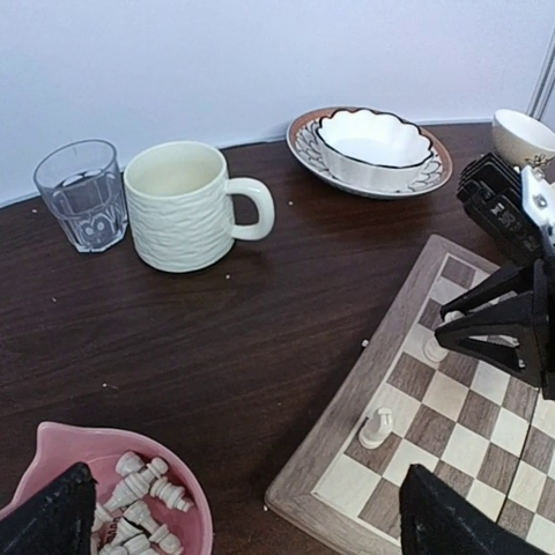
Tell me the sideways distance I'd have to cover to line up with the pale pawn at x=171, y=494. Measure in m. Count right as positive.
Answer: -0.047
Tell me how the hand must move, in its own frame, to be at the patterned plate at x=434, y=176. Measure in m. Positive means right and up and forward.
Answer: (0.219, 0.038, 0.370)
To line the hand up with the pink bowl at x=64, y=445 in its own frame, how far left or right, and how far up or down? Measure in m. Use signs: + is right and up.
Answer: (-0.117, -0.093)
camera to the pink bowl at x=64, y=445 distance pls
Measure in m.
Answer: 0.215
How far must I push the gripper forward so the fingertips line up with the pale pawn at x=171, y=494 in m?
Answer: 0.078
